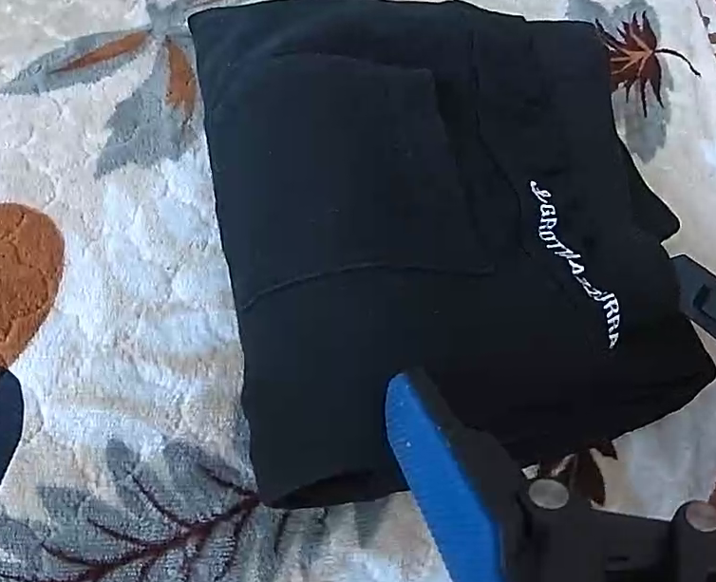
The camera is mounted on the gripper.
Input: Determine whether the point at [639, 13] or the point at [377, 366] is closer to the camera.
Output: Closer: the point at [377, 366]
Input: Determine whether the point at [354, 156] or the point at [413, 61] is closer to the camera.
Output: Closer: the point at [354, 156]
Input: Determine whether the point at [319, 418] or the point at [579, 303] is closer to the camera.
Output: Closer: the point at [319, 418]
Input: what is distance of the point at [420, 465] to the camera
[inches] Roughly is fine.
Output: Approximately 4 in.
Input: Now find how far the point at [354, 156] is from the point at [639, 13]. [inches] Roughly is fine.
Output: Around 12 in.
